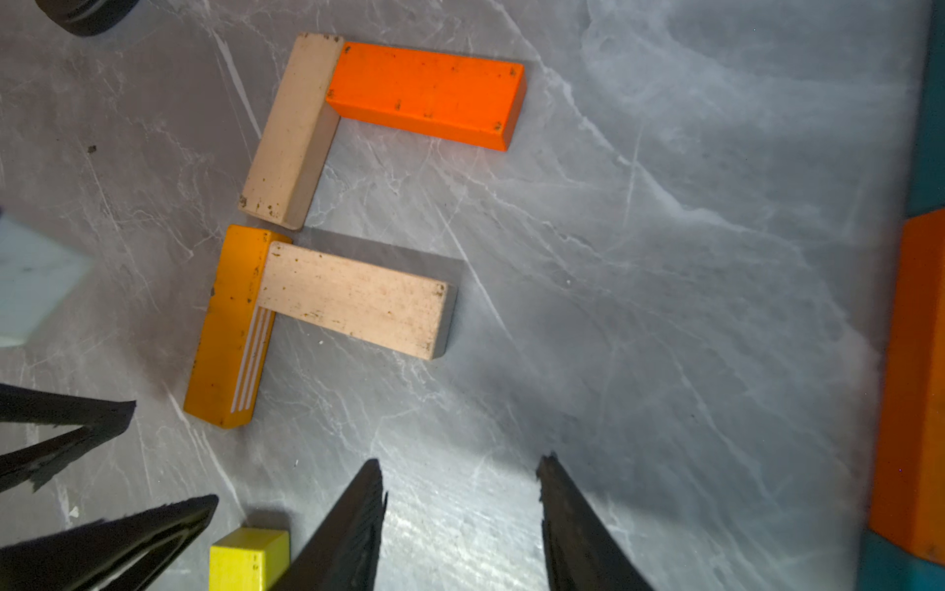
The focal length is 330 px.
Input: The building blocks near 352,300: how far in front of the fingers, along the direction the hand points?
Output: About 5.9 centimeters along the axis.
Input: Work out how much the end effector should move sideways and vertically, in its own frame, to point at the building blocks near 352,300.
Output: Move 4.7 centimeters left and 2.2 centimeters up.
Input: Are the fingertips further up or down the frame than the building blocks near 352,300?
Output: In the frame, the fingertips appear further down.
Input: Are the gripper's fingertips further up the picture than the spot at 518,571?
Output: Yes.
